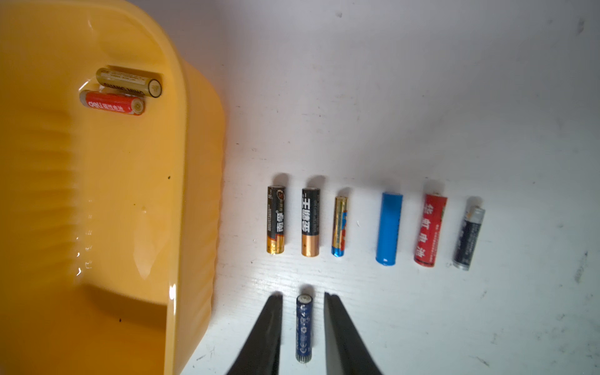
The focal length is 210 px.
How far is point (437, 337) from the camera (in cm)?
16.2
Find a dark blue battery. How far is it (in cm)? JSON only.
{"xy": [305, 300], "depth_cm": 16.5}
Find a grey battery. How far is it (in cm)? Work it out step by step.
Location: (473, 215)
Edges: (459, 268), (476, 206)
Apparent size = √((476 − 459)² + (268 − 206)²) = 64 px
True size ≈ 4.3 cm
Distance from the camera = focal length × true size / apparent size = 210 × 4.3 / 64 = 14.1 cm
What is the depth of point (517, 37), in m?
0.137
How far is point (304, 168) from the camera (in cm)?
16.4
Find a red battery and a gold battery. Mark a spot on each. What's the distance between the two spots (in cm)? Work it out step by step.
Red battery: pixel (426, 252), depth ≈ 14.6 cm
Gold battery: pixel (128, 82), depth ≈ 16.1 cm
Gap in the image plane ≈ 24.9 cm
Depth gap = 16.1 − 14.6 = 1.5 cm
Total distance = √(gap in the image plane² + depth gap²) = √(24.9² + 1.5²) = 24.9 cm
